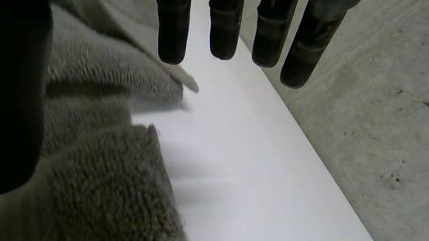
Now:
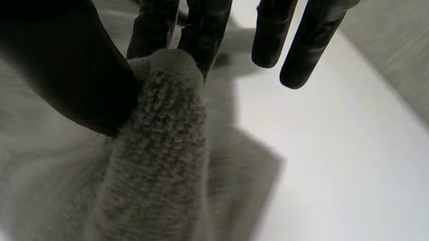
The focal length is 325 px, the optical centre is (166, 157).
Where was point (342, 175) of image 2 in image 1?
[258, 227]
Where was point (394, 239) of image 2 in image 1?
out of view
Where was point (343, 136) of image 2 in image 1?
[259, 175]
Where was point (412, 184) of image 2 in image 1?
[322, 231]
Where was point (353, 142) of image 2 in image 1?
[270, 182]
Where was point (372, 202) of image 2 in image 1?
out of view
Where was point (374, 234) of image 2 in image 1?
out of view
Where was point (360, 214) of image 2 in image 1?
out of view
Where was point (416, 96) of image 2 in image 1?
[322, 131]
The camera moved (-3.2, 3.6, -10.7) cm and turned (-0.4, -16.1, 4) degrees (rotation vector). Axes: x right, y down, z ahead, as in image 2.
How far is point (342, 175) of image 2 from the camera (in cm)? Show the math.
Match in image 1: (258, 227)
Lens distortion: small
With the camera's turn undone = (258, 227) rotated by (0.4, 16.1, -4) degrees = (374, 223)
Parallax in y = 223 - 175 = 48 px
Pixels from centre = 223 - 157 = 66 px
Depth = (focal length × move down - pixels from centre × move ahead) / parallax = (325 × 3.6 - 66 × (-10.7)) / 48 = (1170 - (-706.2)) / 48 = 1876.2 / 48 = 39.1 cm
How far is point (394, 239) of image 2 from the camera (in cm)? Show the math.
Match in image 1: out of view, so can't triangulate
Depth by eye ≈ 36.4 cm
